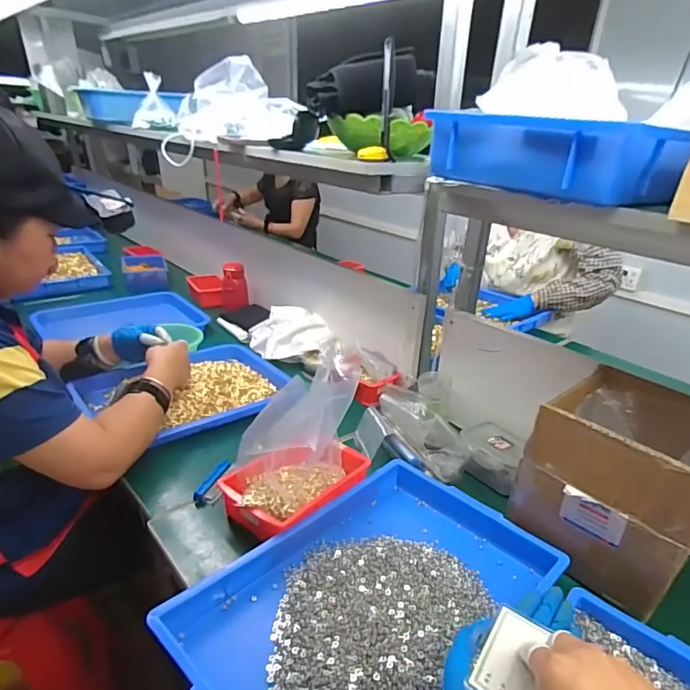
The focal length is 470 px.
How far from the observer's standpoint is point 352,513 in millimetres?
673

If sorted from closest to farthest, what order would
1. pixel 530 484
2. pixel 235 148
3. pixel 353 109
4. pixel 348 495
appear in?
pixel 530 484, pixel 348 495, pixel 353 109, pixel 235 148

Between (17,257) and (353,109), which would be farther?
(353,109)

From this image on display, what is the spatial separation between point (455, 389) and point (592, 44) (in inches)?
71.66

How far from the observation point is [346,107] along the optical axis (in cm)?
88.4

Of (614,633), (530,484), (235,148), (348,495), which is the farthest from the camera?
(235,148)

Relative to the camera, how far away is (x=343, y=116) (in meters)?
0.904

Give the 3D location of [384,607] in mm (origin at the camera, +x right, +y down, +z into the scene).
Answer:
(47, 309, 509)

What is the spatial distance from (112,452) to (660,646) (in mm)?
755

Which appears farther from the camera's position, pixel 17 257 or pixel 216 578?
pixel 17 257

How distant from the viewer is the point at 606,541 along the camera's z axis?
531 mm

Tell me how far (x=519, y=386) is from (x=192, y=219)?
1146mm

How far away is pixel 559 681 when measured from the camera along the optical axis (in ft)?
0.828

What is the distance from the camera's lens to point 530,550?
0.595 meters

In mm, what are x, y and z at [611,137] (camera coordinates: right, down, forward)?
(257, -192, 484)

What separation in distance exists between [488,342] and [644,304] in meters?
1.575

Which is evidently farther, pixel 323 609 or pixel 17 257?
pixel 17 257

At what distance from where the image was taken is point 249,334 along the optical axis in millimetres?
1245

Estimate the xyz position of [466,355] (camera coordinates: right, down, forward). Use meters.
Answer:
(0.223, 0.028, 0.858)

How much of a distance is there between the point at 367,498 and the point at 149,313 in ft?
3.329

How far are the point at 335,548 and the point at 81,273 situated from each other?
1442 millimetres

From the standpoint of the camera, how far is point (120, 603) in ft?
3.308

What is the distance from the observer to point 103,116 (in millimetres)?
1667
